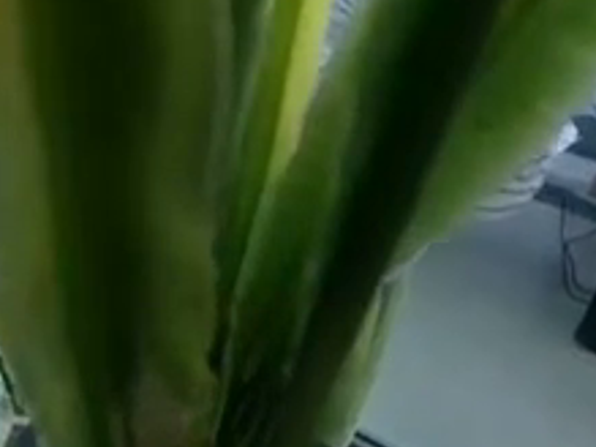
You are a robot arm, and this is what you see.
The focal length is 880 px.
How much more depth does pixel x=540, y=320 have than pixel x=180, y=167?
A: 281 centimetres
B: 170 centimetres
A
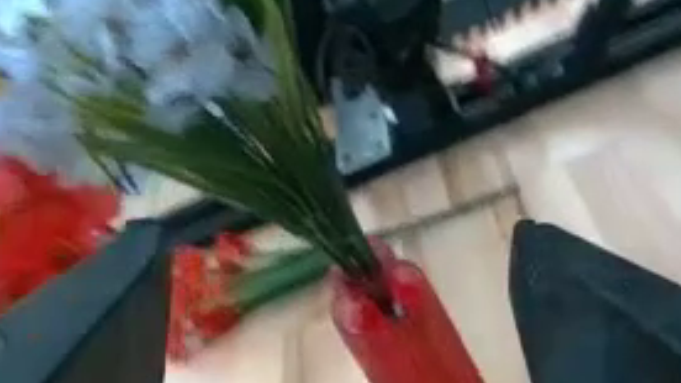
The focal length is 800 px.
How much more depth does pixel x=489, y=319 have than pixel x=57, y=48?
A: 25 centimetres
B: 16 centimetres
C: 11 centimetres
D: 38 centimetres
A
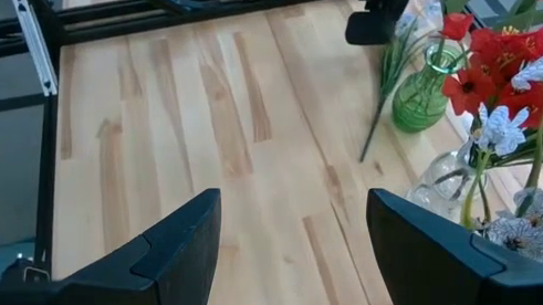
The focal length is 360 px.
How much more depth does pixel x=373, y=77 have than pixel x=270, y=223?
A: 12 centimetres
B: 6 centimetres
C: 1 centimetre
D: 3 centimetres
A
